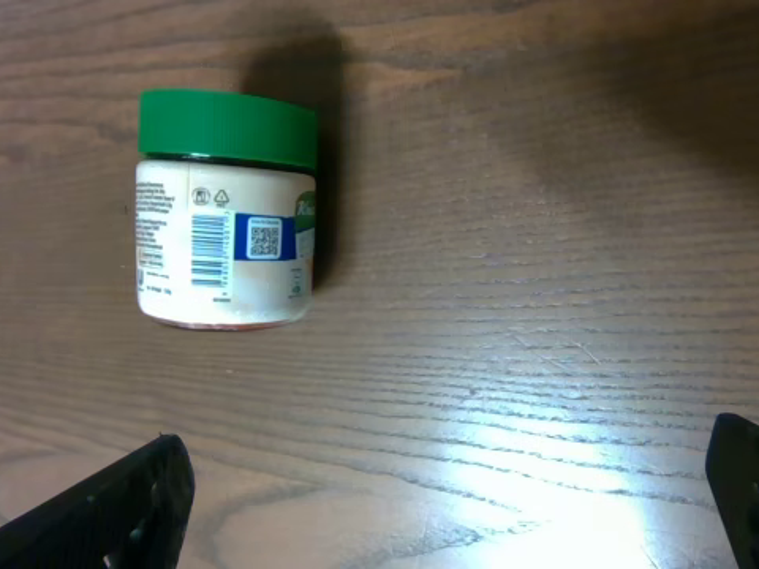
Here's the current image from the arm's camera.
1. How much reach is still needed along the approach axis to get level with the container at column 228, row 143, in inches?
4.2 in
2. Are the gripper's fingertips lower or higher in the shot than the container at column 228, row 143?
lower
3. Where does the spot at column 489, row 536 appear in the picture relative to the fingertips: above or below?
below
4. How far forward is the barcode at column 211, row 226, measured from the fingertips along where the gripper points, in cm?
9.6 cm
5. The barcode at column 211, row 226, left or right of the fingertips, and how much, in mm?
left 78 mm
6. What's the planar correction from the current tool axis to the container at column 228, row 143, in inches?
left 2.8 in, then up 1.6 in
